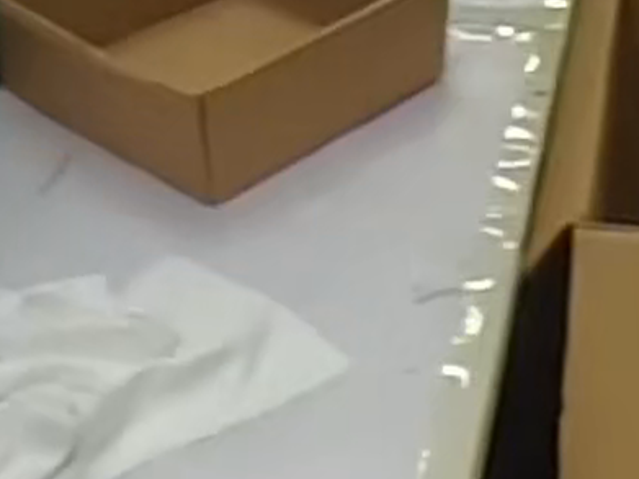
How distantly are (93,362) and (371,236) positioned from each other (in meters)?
0.178

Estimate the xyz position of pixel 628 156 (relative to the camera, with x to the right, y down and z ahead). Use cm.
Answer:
(22.4, -6.1, 93.5)

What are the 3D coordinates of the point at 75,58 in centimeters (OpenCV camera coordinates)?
(-13.4, -10.0, 69.5)

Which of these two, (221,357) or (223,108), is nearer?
(221,357)

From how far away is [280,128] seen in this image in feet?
2.240

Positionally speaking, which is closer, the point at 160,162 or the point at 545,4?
the point at 160,162

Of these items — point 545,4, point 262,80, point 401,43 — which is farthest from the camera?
point 545,4

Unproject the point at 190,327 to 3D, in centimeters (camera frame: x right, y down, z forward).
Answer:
(-5.8, 4.0, 57.5)

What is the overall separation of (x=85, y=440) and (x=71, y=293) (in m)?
0.080

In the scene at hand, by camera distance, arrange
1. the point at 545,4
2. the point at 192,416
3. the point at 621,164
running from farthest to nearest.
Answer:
the point at 621,164, the point at 545,4, the point at 192,416

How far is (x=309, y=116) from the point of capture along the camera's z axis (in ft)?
2.289

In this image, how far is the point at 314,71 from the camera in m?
0.685

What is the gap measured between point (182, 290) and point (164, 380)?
62mm

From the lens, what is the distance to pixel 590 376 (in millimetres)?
602

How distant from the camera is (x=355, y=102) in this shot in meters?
0.721

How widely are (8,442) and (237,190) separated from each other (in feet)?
0.672

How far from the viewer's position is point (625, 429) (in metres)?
0.609

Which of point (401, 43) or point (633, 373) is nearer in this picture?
point (633, 373)

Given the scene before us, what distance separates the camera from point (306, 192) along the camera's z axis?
685 mm

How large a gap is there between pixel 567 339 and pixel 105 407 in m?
0.217

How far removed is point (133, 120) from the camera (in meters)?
0.676

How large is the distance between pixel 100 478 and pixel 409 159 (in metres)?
0.285

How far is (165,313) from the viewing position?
0.580 meters
